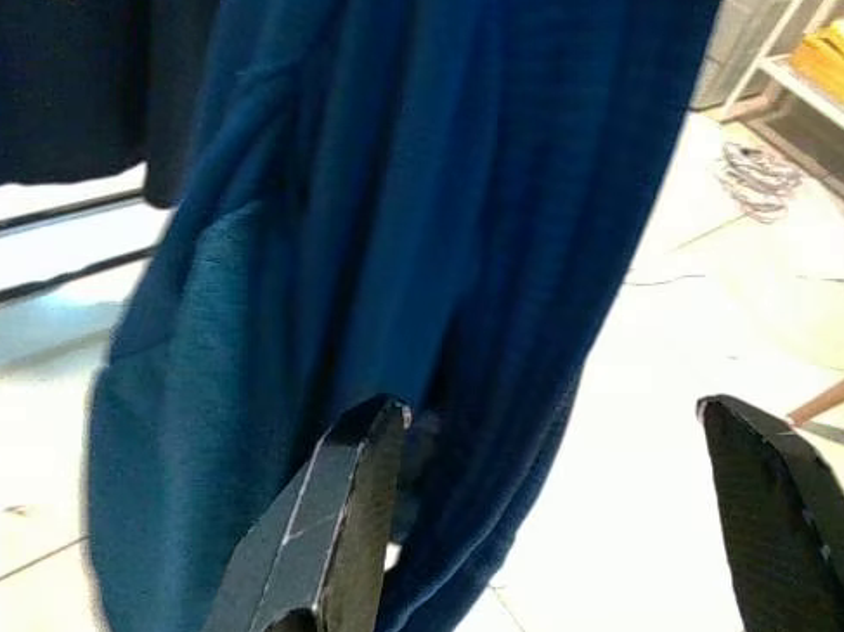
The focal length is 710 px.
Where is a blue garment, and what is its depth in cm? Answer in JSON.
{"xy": [456, 49], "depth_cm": 10.2}
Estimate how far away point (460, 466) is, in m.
0.122
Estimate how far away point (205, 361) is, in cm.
12.1
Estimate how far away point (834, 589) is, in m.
0.072
